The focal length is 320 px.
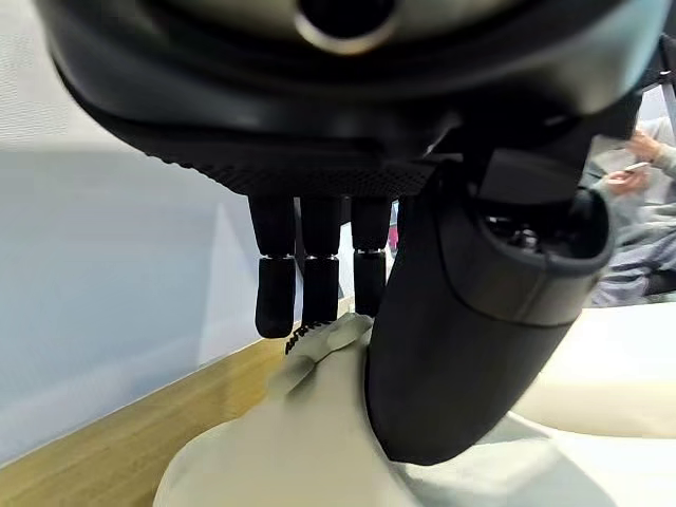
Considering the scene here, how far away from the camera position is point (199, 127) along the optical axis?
57 mm

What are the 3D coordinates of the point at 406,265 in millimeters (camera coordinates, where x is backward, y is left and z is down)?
(-67, -11, 0)

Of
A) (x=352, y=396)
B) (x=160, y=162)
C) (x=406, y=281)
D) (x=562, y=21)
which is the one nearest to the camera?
(x=562, y=21)

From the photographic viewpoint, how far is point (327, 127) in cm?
5.4

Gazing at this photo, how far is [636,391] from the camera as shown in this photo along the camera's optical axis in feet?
0.48

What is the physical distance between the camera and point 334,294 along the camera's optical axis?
0.522 ft

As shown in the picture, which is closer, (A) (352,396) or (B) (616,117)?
(B) (616,117)

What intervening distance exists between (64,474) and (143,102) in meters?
0.17

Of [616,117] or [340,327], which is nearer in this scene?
[616,117]

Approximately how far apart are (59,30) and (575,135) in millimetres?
78

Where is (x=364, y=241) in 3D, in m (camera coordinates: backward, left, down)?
(-0.149, -0.006, -0.012)

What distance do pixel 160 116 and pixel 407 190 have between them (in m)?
0.06

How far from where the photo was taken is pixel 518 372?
0.07 meters

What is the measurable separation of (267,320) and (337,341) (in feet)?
0.13

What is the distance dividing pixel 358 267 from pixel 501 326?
97 millimetres

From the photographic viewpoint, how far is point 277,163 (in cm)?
6.4

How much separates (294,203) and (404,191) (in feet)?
0.22

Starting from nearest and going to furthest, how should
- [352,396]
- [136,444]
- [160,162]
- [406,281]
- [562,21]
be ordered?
[562,21] < [406,281] < [352,396] < [136,444] < [160,162]

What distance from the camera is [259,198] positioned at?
12.3cm

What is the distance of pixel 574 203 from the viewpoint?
5.5 centimetres

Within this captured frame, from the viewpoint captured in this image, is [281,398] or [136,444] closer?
[281,398]

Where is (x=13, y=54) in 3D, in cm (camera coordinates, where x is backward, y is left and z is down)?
(-17.7, 19.6, -12.3)

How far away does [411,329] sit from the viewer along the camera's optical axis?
0.231 ft
